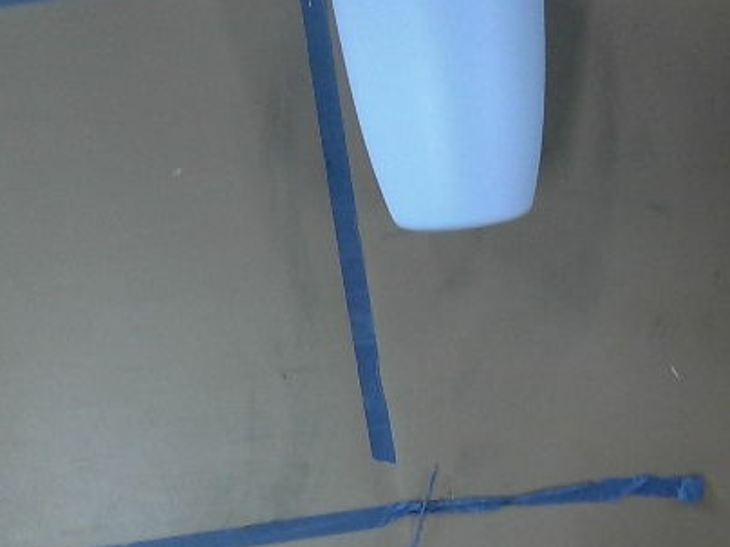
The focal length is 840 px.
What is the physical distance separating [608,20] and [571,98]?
3.4cm

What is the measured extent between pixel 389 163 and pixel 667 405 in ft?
0.538

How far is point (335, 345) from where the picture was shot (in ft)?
1.175

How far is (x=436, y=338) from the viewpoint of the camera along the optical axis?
35.6 centimetres

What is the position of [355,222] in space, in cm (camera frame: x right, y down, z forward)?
(-0.4, -2.1, 35.3)

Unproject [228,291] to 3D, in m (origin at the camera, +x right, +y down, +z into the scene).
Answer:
(-0.057, 0.008, 0.358)

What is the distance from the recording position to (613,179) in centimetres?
34.6

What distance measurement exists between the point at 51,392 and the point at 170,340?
5.7cm

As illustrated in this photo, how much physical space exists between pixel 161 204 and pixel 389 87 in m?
0.118

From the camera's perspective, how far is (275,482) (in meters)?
0.365

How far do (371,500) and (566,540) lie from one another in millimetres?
88

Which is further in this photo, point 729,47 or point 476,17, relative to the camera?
point 729,47

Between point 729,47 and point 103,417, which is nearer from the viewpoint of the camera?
point 729,47

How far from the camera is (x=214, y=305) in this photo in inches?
14.14

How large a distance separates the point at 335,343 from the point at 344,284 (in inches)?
1.02

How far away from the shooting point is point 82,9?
35.0 centimetres

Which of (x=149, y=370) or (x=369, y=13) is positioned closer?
(x=369, y=13)

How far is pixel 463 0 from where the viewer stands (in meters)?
0.283

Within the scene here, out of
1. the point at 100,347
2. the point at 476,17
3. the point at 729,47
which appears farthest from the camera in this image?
the point at 100,347

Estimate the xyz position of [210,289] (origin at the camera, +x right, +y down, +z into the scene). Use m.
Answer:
(-0.065, 0.007, 0.358)

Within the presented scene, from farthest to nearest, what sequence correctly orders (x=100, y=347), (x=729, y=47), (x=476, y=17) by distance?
(x=100, y=347)
(x=729, y=47)
(x=476, y=17)

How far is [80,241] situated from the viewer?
35.9 cm

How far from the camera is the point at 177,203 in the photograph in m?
0.356
